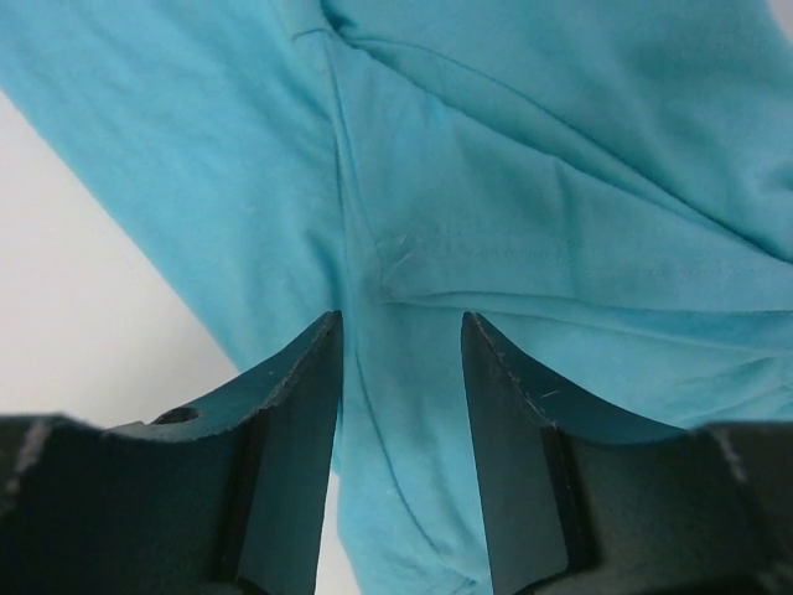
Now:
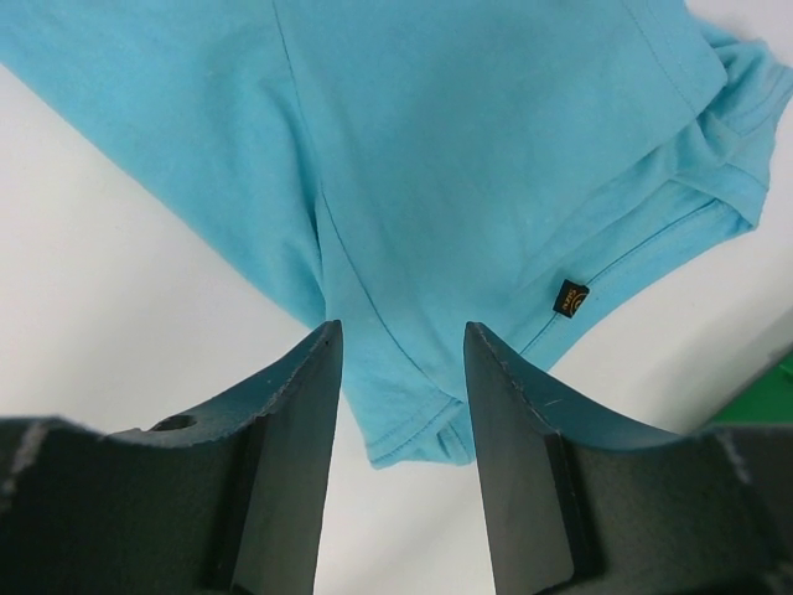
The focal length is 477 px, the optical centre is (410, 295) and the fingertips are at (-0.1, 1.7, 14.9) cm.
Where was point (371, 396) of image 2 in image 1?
[378, 566]
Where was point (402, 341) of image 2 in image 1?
[420, 519]
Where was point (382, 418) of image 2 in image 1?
[388, 591]
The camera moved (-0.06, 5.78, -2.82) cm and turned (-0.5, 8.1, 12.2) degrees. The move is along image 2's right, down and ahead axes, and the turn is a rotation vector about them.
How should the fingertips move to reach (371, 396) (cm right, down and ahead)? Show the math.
Same point in image 1: (378, 566)
Lens distortion: small
Corrected for the turn = (378, 566) rotated by (0.5, -8.1, -12.2) degrees = (369, 571)
Disparity in y = 571 - 396 = 175 px
Pixels from centre = 571 - 295 = 276 px
Depth = (focal length * move down - pixels from centre * move ahead) / disparity = (477 * 5.78 - 276 * (-2.82)) / 175 = (2757.06 - (-778.32)) / 175 = 3535.38 / 175 = 20.2 cm
Right of the camera = (x - centre x) * depth / focal length = (371 - 410) * 20.2 / 477 = -1.7 cm
Down from the camera = (y - centre y) * depth / focal length = (396 - 295) * 20.2 / 477 = 4.3 cm
Offset = (right, down, depth) - fingertips = (-1.7, 4.3, 20.2) - (-0.1, 1.7, 14.9) = (-1.6, 2.6, 5.3) cm
If I closed now, would that point be between the fingertips? no
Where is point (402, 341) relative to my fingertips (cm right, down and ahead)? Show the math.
Same point in image 1: (420, 519)
Lens distortion: small
Corrected for the turn = (420, 519) rotated by (0.5, -8.1, -12.2) degrees = (400, 514)
Disparity in y = 514 - 341 = 173 px
Pixels from centre = 514 - 295 = 219 px
Depth = (focal length * move down - pixels from centre * move ahead) / disparity = (477 * 5.78 - 219 * (-2.82)) / 173 = (2757.06 - (-617.58)) / 173 = 3374.64 / 173 = 19.5 cm
Right of the camera = (x - centre x) * depth / focal length = (402 - 410) * 19.5 / 477 = -0.3 cm
Down from the camera = (y - centre y) * depth / focal length = (341 - 295) * 19.5 / 477 = 1.9 cm
Offset = (right, down, depth) - fingertips = (-0.3, 1.9, 19.5) - (-0.1, 1.7, 14.9) = (-0.2, 0.2, 4.6) cm
If I closed now, would that point be between the fingertips? no
